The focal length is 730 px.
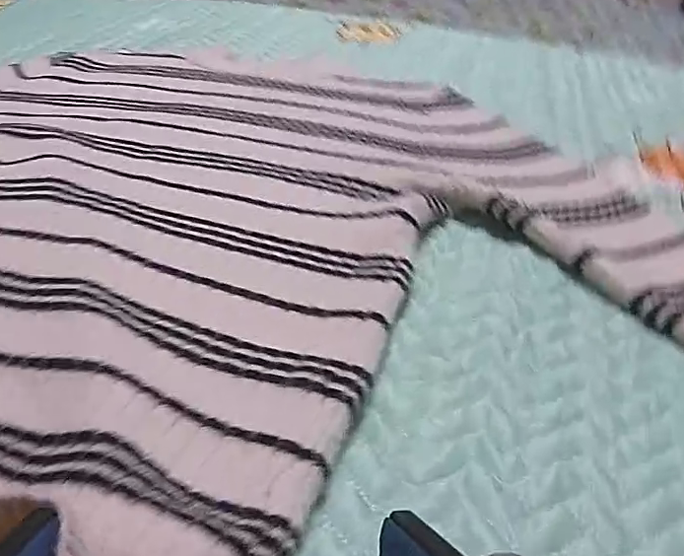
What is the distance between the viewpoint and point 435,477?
243 mm

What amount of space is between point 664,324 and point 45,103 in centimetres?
45.0

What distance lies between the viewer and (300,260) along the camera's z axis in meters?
0.334

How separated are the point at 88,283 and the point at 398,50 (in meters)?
0.565

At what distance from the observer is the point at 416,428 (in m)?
0.263

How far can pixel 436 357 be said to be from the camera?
0.989ft

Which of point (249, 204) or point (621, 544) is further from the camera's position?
point (249, 204)

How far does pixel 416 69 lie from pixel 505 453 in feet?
1.712

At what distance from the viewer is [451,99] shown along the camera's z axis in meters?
0.567

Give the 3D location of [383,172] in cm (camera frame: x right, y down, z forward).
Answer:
(2.5, -6.2, 42.8)

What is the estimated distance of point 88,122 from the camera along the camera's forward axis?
474 mm

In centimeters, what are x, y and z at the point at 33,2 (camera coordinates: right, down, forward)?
(-44.1, -42.1, 96.9)

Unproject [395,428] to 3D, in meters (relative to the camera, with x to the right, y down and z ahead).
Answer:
(0.020, 0.054, 0.261)

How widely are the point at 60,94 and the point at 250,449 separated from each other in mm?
423

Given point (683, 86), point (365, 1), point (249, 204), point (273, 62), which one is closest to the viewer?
point (249, 204)

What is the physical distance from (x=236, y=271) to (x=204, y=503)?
137mm

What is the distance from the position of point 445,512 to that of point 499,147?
32.5cm

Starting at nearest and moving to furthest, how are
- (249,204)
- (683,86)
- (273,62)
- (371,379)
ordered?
(371,379) → (249,204) → (273,62) → (683,86)

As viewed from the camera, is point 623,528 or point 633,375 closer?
point 623,528

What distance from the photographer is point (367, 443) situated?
25.4cm

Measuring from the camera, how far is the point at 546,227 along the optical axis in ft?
1.278

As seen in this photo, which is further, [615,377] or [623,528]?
[615,377]

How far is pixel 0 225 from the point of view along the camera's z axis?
0.336 m
